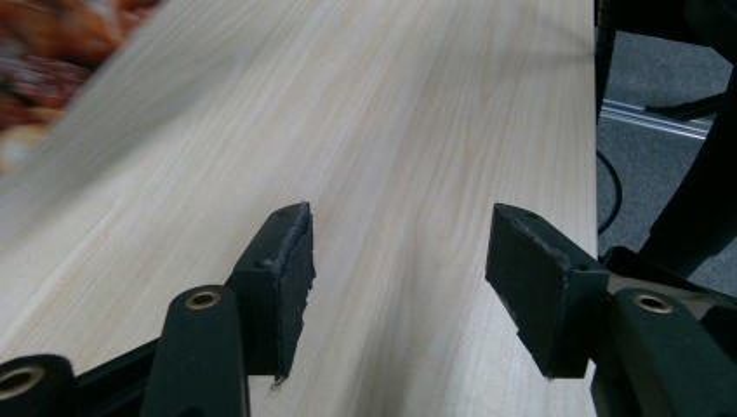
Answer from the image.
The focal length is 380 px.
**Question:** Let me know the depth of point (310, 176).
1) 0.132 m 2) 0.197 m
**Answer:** 2

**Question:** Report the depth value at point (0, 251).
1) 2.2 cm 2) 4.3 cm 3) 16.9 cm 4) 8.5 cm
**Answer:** 3

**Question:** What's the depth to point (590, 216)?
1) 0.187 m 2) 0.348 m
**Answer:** 1

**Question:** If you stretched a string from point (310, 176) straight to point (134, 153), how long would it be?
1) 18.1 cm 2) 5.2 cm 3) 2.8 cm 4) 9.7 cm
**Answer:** 4

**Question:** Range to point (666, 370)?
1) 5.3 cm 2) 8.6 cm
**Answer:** 1

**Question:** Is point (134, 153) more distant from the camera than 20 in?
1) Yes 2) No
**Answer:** 2

